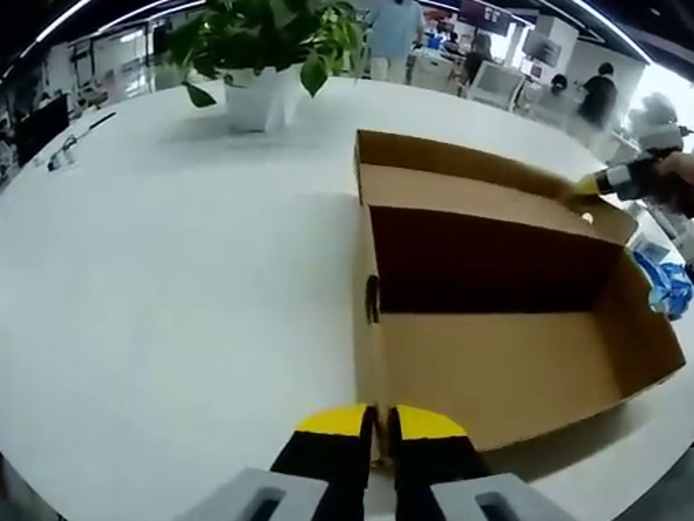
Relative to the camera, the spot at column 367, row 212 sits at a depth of 17.5 centimeters.
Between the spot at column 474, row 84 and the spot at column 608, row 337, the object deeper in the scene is the spot at column 474, row 84.
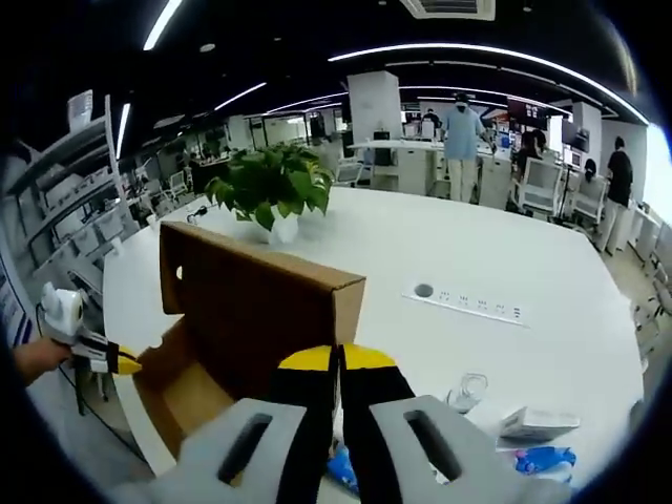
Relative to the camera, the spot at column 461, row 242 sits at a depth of 55.9 centimeters.
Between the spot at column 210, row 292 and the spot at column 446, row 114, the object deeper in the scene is the spot at column 446, row 114.
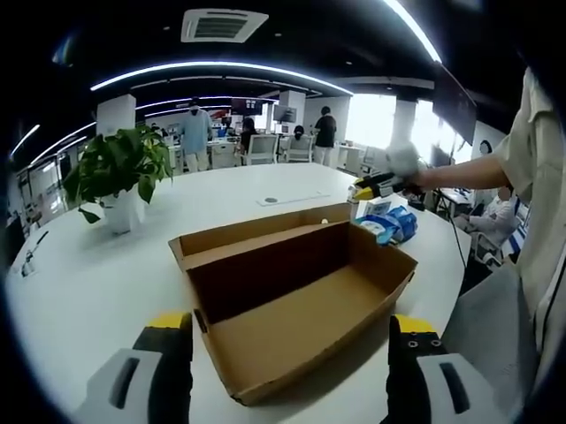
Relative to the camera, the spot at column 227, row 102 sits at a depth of 499.0 centimeters.
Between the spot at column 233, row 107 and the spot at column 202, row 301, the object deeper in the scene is the spot at column 233, row 107.
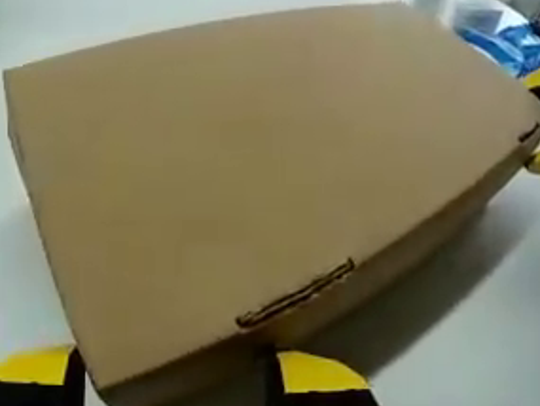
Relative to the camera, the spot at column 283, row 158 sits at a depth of 13.9 centimeters.
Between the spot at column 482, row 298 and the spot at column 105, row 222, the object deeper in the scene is the spot at column 482, row 298.
